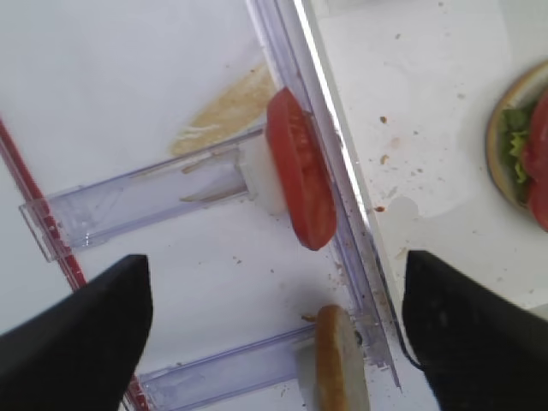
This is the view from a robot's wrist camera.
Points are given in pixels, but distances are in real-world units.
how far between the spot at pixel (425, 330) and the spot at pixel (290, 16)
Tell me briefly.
I get 17.9 cm.
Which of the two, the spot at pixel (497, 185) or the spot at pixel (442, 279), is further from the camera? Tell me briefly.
The farther one is the spot at pixel (497, 185).
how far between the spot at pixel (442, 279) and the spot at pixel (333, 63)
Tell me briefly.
My estimate is 16.4 cm.
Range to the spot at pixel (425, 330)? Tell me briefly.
10.6 cm.
